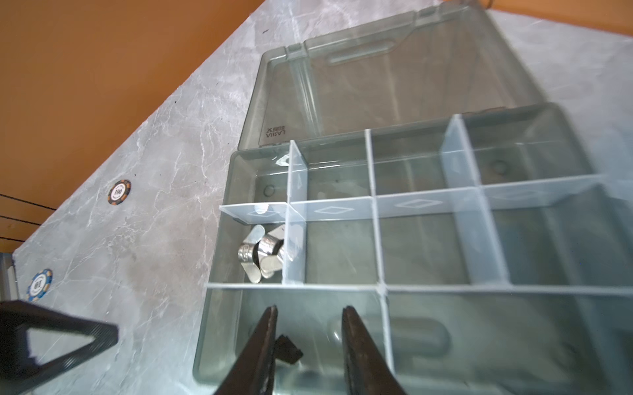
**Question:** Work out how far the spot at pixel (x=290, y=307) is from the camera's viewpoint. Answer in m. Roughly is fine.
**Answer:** That's 0.22 m.

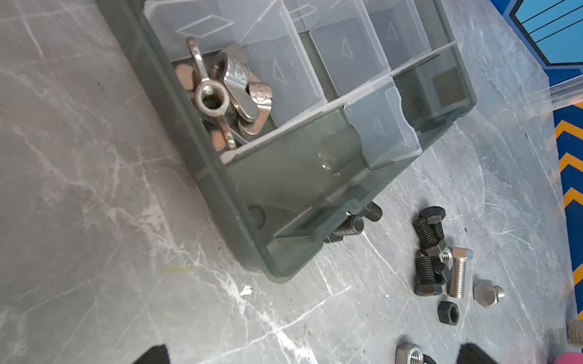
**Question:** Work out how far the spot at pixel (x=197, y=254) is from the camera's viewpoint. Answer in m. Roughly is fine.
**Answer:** That's 0.18 m.

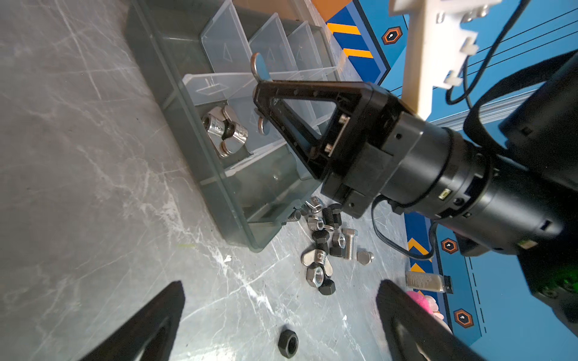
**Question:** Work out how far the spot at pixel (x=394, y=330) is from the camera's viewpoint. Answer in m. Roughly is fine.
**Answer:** That's 0.08 m.

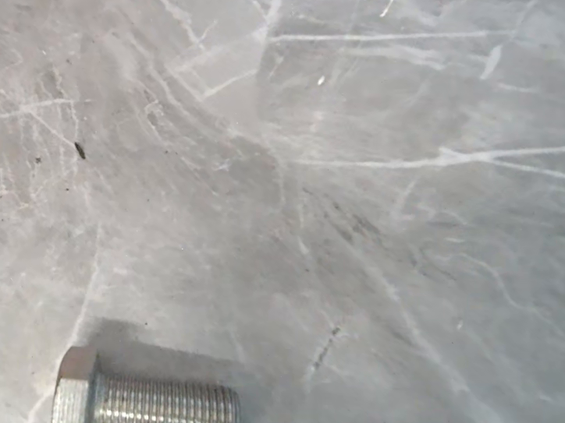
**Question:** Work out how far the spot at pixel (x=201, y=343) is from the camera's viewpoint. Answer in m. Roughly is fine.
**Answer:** That's 0.16 m.

